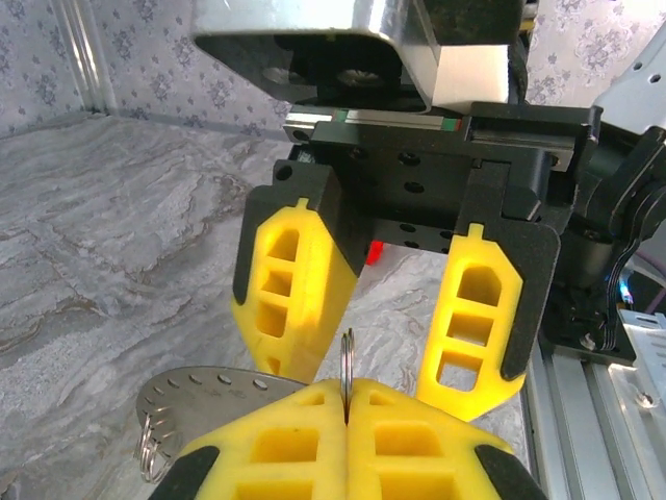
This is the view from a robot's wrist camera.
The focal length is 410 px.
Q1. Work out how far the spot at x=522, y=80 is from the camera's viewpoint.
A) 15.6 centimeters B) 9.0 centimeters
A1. A) 15.6 centimeters

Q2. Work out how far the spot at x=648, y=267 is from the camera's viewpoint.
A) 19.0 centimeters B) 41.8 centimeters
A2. B) 41.8 centimeters

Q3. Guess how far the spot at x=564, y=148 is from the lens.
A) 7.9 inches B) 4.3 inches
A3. B) 4.3 inches

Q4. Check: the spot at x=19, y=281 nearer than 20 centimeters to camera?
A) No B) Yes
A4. A) No

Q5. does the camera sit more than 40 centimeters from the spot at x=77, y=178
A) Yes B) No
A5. A) Yes

